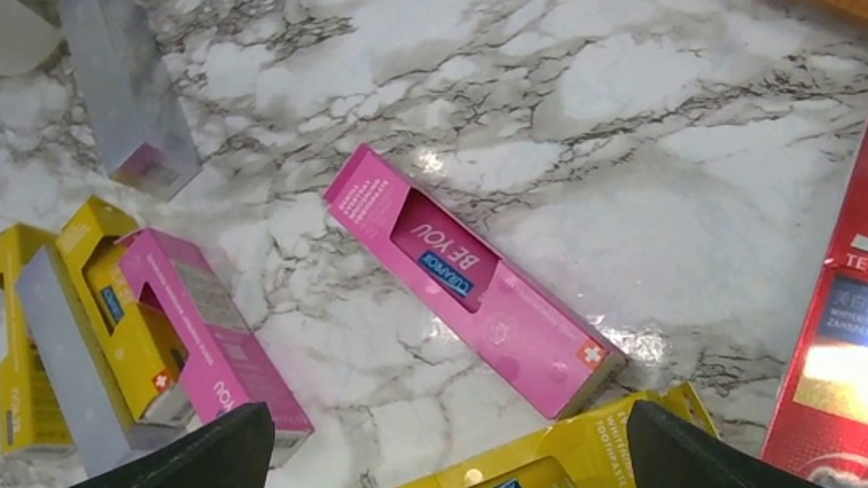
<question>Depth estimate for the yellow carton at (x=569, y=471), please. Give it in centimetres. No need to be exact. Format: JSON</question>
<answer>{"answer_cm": 24}</answer>
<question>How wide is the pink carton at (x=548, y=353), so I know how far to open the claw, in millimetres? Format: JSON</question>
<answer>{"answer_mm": 40}</answer>
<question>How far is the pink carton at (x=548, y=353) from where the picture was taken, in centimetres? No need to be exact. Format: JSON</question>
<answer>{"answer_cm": 25}</answer>
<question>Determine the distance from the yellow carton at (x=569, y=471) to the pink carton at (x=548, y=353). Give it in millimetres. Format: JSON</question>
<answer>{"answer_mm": 46}</answer>
